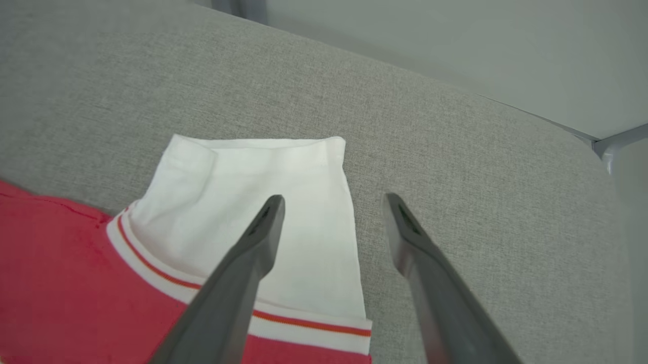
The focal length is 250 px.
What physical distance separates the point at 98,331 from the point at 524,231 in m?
0.29

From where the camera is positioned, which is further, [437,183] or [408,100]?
[408,100]

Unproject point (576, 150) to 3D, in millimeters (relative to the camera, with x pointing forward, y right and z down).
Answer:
(246, 257, -31)

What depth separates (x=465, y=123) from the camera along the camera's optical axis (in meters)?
0.22

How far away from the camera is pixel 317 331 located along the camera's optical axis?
0.15 meters

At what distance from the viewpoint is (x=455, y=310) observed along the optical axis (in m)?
0.06

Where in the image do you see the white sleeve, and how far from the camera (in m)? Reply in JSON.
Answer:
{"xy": [252, 167], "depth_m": 0.162}

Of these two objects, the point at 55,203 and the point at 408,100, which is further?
the point at 408,100

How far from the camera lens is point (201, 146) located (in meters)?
0.15

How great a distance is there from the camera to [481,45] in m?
0.46

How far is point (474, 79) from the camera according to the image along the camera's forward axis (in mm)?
541

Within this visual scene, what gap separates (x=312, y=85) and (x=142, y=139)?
12.4cm

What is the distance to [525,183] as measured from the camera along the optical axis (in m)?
0.21

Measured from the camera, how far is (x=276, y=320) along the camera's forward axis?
144 millimetres

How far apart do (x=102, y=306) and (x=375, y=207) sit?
169mm

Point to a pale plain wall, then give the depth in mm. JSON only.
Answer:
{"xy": [455, 41], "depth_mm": 462}

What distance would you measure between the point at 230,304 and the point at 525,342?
219 millimetres

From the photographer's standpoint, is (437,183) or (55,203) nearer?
(55,203)

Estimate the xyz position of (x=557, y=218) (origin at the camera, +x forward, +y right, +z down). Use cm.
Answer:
(20.9, 20.1, 3.3)
